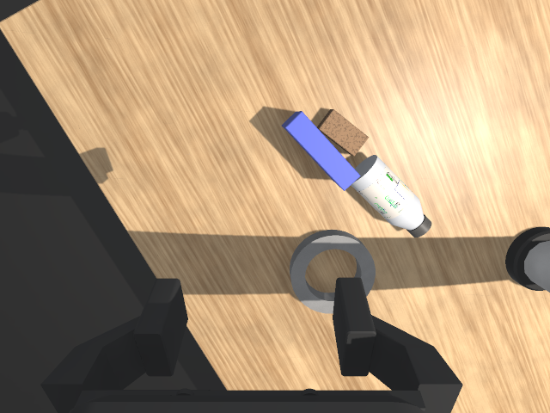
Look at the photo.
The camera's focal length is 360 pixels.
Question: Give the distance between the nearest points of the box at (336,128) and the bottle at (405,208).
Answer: 0.7 inches.

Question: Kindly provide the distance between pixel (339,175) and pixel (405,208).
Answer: 4.0 inches.

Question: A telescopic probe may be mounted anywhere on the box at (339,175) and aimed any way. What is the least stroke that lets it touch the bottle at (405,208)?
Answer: 0.4 inches.

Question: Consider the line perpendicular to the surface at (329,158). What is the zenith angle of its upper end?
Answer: 0°.

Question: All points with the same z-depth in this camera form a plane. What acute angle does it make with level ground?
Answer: 15°.

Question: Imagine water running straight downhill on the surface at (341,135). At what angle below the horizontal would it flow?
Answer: 0°.

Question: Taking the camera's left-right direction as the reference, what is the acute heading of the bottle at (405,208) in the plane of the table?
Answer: 43°.

